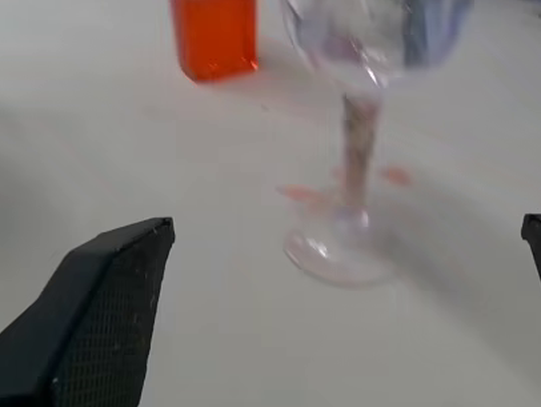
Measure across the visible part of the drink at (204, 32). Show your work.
Actual size: about 5.8 cm
Edges: (177, 35), (254, 27)
Apparent size = sqrt((254 - 177)^2 + (35 - 27)^2) = 77 px
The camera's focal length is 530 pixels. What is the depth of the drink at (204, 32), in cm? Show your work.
Depth = focal length * actual size / apparent size = 530 * 5.8 / 77 = 39.9 cm
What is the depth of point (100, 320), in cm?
6.9
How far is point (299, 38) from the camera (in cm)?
20.7
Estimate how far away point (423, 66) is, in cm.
20.5
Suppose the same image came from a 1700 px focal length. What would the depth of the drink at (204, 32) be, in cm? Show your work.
Depth = focal length * actual size / apparent size = 1700 * 5.8 / 77 = 128.1 cm
